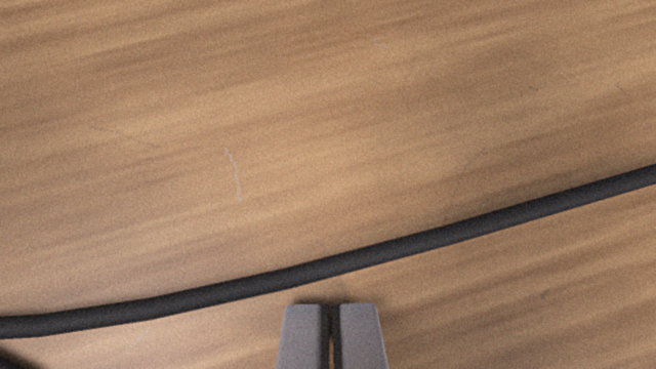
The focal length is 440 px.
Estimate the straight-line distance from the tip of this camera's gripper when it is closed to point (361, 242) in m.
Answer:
0.03

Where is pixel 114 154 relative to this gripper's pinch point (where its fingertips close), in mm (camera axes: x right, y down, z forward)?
(-68, -50, 9)

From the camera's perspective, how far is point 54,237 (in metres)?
0.13

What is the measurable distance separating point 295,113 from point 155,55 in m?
0.05

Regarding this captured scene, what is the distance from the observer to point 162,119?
141 millimetres

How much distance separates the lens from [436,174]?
14.3cm

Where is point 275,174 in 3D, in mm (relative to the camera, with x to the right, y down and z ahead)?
(-17, -3, 140)

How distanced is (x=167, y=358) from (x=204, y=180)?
5.3 centimetres

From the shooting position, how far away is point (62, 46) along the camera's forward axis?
14.3 cm

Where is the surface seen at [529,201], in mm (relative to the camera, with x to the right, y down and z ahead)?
(63, 5, 139)

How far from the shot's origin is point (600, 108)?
0.15 metres

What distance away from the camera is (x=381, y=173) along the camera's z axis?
0.14 metres

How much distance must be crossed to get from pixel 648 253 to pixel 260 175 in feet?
0.42

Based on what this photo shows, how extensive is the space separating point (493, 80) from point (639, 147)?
54 mm

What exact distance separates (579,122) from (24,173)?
0.591ft

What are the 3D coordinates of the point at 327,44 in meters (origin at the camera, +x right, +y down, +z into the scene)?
(0.000, -0.047, 0.149)

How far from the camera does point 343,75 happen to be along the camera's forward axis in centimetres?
14.7

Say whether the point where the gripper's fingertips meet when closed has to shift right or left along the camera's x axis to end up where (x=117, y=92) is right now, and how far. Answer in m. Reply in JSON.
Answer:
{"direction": "left", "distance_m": 0.069}

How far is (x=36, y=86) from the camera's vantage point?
0.14 metres

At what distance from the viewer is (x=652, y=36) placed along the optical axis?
0.515 feet

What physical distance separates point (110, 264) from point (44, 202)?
28mm
